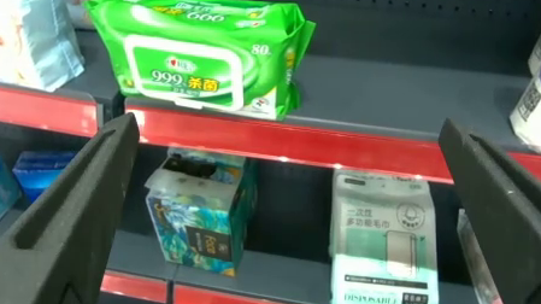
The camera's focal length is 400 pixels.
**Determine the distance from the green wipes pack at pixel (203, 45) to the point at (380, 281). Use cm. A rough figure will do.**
51

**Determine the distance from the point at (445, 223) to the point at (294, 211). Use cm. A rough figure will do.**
30

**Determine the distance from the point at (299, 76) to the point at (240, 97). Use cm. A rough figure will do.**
11

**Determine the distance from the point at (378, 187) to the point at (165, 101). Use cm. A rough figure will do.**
47

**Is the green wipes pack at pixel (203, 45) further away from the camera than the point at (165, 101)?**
Nope.

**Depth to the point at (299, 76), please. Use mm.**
461

